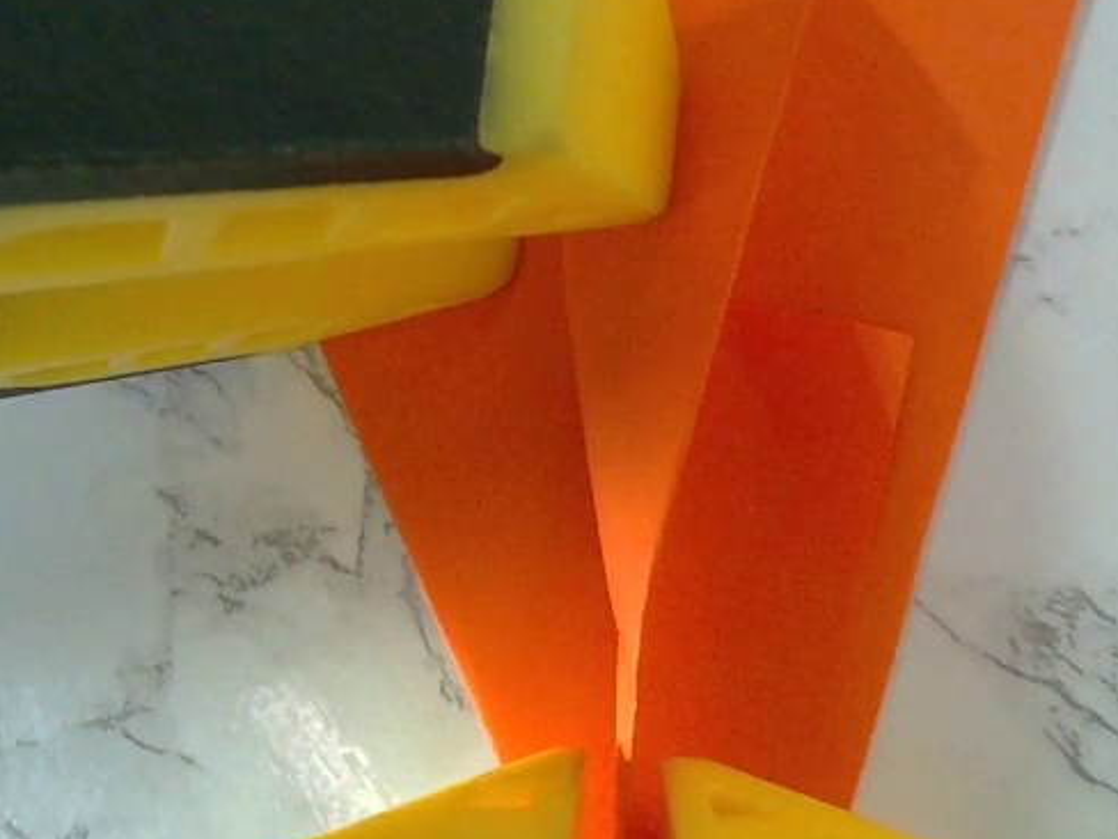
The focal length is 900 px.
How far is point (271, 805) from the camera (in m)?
0.111
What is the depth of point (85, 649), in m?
0.121
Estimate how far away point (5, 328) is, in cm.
8.8
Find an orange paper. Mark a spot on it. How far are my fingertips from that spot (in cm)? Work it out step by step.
Where the fingertips would meet: at (626, 800), depth ≈ 9.3 cm
Orange paper: at (658, 461), depth ≈ 9.6 cm
Forward = object depth − fingertip depth = 9.6 − 9.3 = 0.3 cm
Right of the fingertips ≈ 0.3 cm
Down from the fingertips ≈ -3.5 cm
Straight-line distance = √(forward² + right² + down²) = √(0.3² + 0.3² + (-3.5)²) = 3.5 cm
